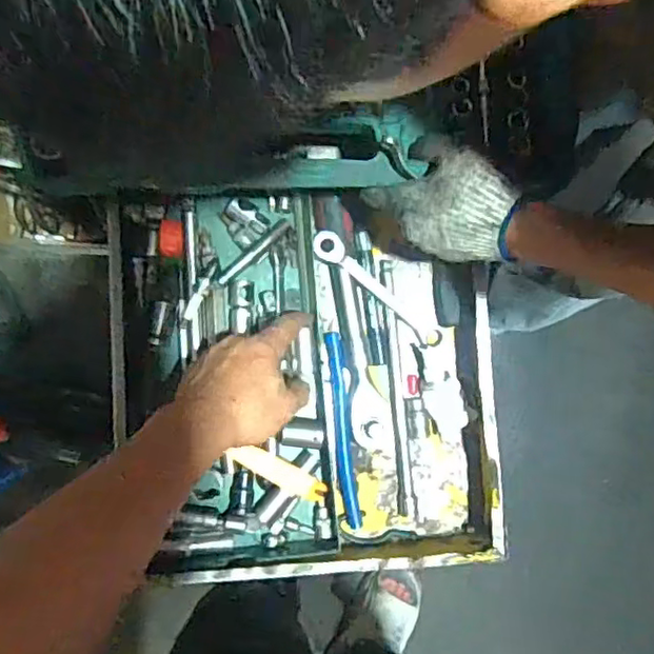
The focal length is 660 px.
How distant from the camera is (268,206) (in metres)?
0.642

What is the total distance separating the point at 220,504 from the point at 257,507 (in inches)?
1.40

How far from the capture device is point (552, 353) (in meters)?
1.403

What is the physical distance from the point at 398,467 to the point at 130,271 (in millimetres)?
323

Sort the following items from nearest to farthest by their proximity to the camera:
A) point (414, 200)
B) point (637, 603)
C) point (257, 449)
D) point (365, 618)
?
point (414, 200) → point (257, 449) → point (365, 618) → point (637, 603)

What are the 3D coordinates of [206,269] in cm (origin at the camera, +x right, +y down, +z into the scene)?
(-11.5, -5.6, 63.2)

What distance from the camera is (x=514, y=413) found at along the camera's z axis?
1.428 m

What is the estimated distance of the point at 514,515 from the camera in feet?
4.903

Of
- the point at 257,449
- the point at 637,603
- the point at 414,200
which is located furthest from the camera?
the point at 637,603

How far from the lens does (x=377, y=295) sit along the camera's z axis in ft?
2.133

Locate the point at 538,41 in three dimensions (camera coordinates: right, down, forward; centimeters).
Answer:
(17.6, -23.7, 54.3)

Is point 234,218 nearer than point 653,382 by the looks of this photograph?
Yes

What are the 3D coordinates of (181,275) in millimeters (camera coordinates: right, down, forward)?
(-140, -50, 637)

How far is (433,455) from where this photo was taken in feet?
2.164

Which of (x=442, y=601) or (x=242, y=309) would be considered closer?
(x=242, y=309)

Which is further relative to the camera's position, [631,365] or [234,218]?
[631,365]

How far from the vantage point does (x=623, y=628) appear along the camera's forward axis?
4.896ft

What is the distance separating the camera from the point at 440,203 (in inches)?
19.93

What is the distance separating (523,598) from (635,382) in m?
0.553

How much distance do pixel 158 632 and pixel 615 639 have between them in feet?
4.260

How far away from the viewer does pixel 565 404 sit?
4.735 ft

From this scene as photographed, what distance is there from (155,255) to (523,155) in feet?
1.135

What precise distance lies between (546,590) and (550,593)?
0.012 m
